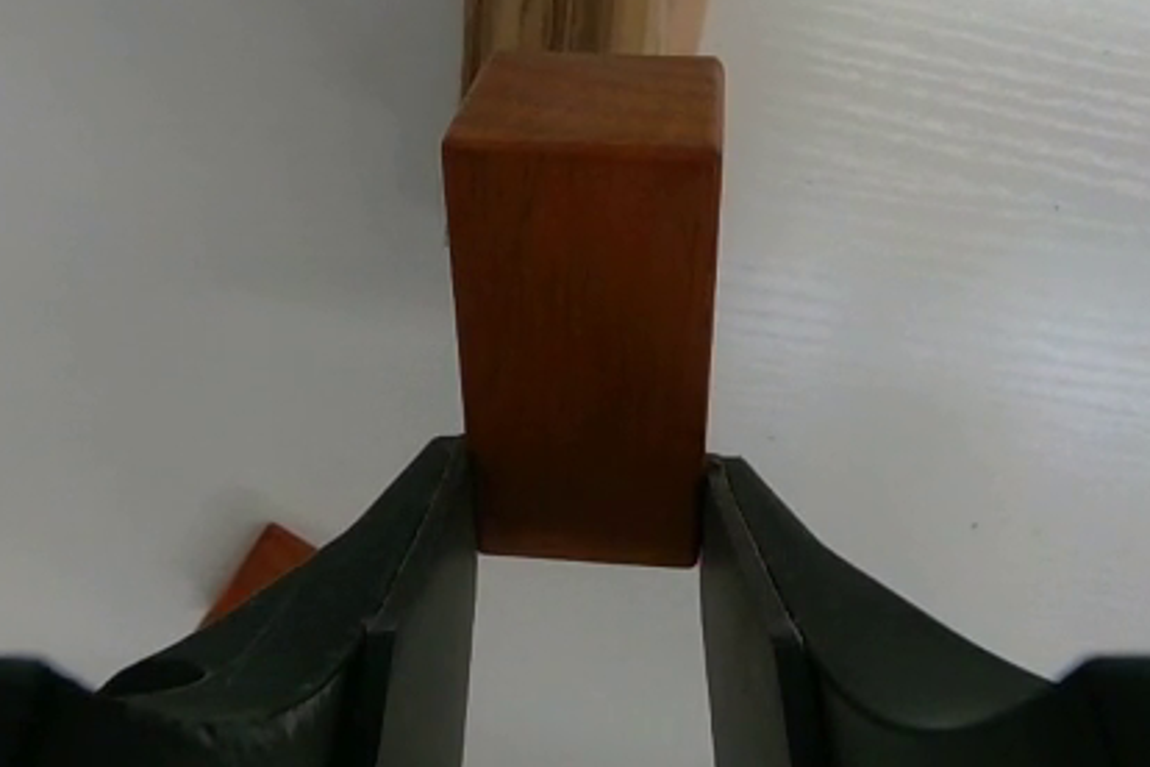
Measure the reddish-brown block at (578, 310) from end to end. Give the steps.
Actual size ≈ 6.4 cm
Edges: (572, 557), (585, 57)
Apparent size = sqrt((585 - 572)^2 + (557 - 57)^2) = 500 px
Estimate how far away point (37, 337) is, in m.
0.299
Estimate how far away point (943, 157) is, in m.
0.249
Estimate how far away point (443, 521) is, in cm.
11.2
